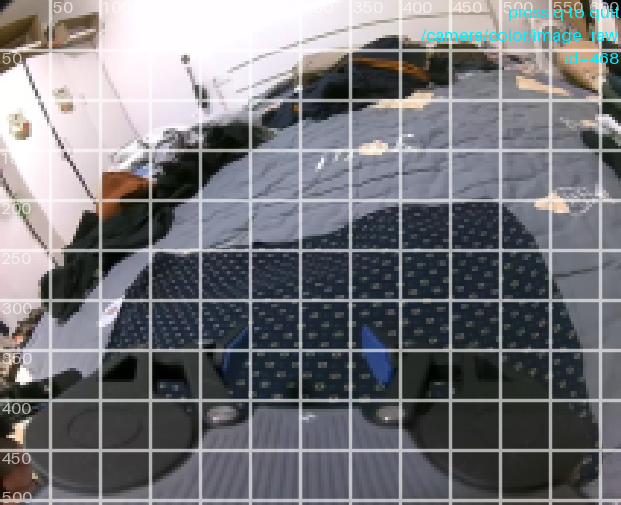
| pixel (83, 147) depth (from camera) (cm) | 158.0 |
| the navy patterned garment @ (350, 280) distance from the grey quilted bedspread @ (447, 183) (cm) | 24.4 |
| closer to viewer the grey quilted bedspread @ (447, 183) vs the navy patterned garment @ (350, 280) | navy patterned garment |
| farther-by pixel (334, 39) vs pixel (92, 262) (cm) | 82.5 |
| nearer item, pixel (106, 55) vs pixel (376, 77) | pixel (376, 77) |
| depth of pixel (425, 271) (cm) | 21.9 |
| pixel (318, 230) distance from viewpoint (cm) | 37.7 |
